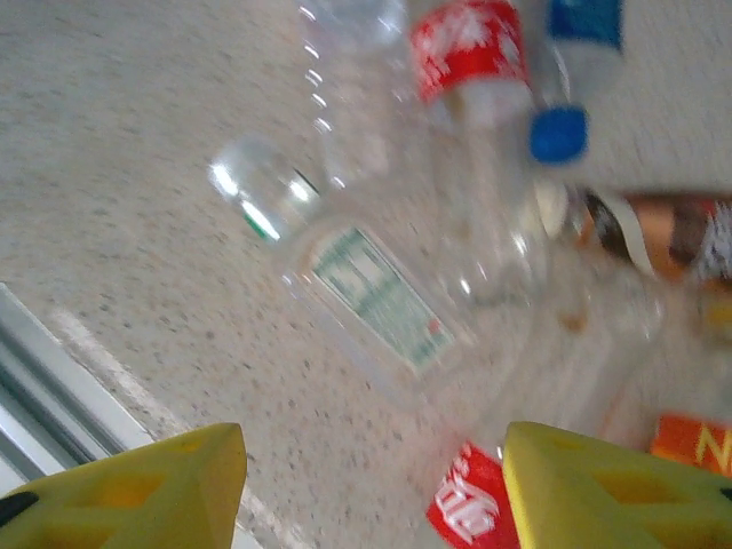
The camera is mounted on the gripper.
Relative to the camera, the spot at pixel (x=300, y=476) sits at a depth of 255 millimeters.
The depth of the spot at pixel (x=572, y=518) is 65 millimeters.
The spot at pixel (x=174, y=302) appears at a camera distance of 262 millimeters.
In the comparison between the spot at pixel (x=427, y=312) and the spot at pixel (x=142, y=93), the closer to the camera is the spot at pixel (x=427, y=312).
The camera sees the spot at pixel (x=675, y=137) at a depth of 299 millimeters.
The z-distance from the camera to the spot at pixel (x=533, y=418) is 269 millimeters.
